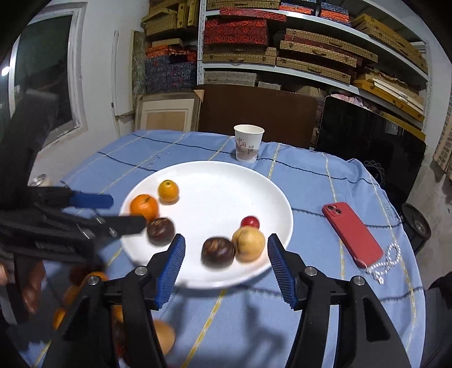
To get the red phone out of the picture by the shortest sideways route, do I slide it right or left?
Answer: Right.
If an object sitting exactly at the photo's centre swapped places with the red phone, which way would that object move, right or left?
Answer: Right.
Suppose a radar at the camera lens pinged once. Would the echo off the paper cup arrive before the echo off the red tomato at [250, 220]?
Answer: No.
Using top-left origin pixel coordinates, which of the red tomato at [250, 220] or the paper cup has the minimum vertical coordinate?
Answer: The paper cup.
